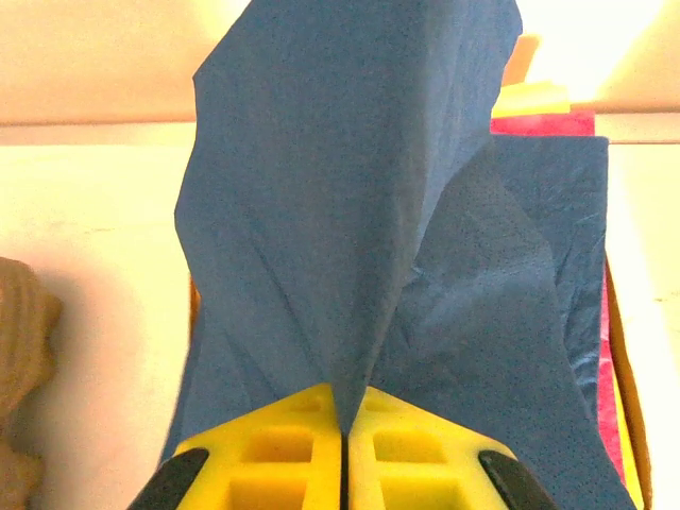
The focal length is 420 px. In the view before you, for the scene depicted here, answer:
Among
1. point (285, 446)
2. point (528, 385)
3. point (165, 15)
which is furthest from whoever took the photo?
point (165, 15)

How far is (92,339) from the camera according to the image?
298 mm

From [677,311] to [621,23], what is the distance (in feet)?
0.529

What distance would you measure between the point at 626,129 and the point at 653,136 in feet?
0.055

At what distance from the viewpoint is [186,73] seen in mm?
285

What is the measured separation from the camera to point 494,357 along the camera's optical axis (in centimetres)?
16.9

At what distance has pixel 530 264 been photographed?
182 mm

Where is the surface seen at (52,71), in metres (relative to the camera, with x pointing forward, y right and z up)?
(0.296, -0.204, 0.131)

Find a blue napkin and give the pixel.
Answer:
(351, 211)

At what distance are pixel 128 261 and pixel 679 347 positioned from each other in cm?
35.8

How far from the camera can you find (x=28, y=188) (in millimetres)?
339

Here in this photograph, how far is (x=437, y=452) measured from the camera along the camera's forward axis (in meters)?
0.068

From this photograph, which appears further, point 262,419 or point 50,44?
point 50,44

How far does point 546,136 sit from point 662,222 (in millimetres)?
111

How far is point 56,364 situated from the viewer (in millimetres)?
298

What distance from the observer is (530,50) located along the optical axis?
0.235m

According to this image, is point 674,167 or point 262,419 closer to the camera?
point 262,419

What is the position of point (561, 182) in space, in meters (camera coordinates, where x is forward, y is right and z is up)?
(0.199, 0.107, 0.035)
